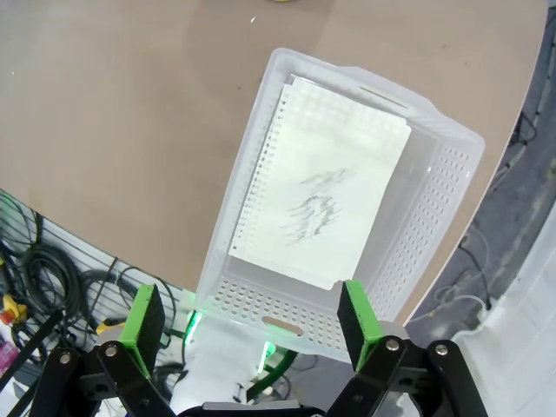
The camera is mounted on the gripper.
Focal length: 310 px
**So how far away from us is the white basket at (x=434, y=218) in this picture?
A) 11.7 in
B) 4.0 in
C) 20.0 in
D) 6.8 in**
A)

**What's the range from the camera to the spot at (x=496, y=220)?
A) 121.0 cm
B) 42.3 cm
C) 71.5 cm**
A)

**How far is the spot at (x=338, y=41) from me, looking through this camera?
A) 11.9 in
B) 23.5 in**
A)

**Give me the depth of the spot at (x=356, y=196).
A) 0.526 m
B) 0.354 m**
B)

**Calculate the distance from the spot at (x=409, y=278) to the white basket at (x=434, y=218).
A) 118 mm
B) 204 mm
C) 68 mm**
C)

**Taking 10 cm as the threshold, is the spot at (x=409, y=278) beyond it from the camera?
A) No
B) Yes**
B)

